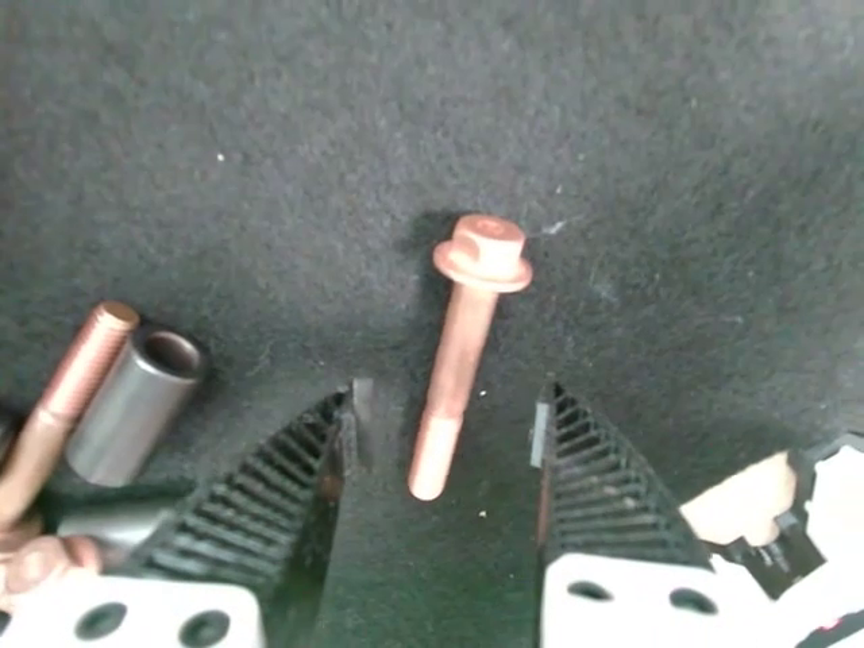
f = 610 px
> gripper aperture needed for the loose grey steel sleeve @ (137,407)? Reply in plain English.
The loose grey steel sleeve @ (137,407): about 0.017 m.
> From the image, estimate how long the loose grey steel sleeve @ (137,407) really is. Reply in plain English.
0.041 m end to end.
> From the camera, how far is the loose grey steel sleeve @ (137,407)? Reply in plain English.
It's 0.137 m away.
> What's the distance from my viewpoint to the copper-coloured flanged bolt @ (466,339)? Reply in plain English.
0.138 m or so.
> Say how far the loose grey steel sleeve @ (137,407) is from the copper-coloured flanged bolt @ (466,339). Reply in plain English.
roughly 0.075 m
